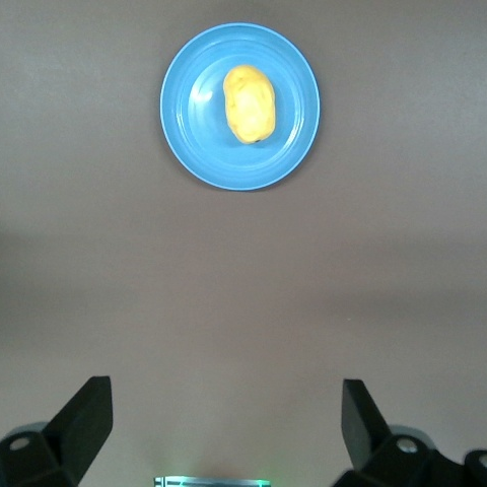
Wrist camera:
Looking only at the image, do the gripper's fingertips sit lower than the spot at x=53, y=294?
Yes.
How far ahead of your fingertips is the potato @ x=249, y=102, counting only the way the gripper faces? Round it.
Roughly 32cm.
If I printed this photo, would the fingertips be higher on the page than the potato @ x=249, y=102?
No.
